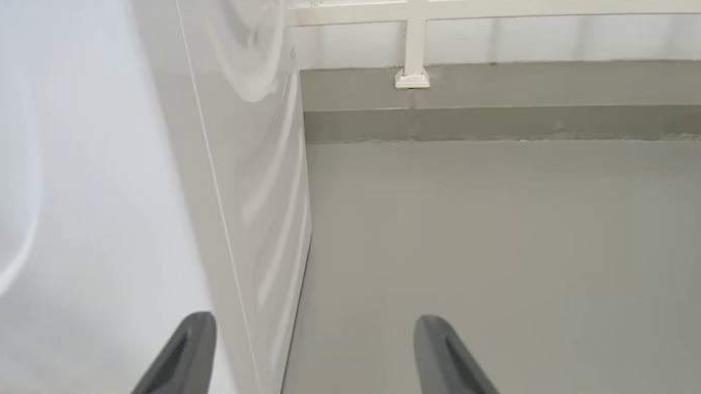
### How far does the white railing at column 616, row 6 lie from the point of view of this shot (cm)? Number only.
104.4

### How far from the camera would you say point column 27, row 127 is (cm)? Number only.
26.3

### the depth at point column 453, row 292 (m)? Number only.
0.691

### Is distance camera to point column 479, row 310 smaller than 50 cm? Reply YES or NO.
NO

